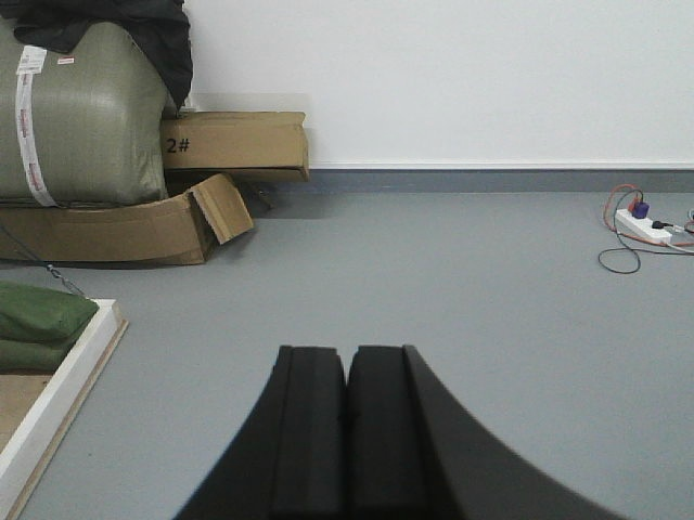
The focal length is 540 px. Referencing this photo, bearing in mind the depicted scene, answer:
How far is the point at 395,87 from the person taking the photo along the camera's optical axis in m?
2.015

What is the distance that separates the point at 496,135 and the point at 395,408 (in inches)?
83.94

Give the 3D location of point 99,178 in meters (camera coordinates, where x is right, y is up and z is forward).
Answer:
(-0.719, 0.188, 1.585)

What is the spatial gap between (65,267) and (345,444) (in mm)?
1940

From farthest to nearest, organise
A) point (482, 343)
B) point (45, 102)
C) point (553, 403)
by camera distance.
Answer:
point (45, 102) > point (482, 343) > point (553, 403)

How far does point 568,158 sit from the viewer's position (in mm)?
2155

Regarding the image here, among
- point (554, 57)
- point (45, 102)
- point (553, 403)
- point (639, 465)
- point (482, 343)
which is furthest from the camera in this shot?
point (554, 57)

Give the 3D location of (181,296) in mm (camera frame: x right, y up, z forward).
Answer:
(-504, -165, 1661)

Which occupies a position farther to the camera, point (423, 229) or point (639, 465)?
point (423, 229)

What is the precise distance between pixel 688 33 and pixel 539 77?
0.502 metres

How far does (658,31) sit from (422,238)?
1078 millimetres

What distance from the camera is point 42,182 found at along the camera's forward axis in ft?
5.193

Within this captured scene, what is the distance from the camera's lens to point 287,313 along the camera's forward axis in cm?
158.0

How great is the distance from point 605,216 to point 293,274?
1.198 meters

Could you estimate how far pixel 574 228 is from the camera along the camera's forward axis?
197.2 centimetres

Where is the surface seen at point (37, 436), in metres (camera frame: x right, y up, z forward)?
(-0.645, -0.406, 1.139)

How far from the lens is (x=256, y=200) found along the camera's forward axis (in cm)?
217.8

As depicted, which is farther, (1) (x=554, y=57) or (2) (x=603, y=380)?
(1) (x=554, y=57)

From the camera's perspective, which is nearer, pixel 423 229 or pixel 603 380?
pixel 603 380

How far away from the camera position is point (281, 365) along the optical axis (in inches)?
4.75

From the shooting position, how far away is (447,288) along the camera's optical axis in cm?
167.1

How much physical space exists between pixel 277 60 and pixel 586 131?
3.951 ft

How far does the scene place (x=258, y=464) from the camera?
0.088 m
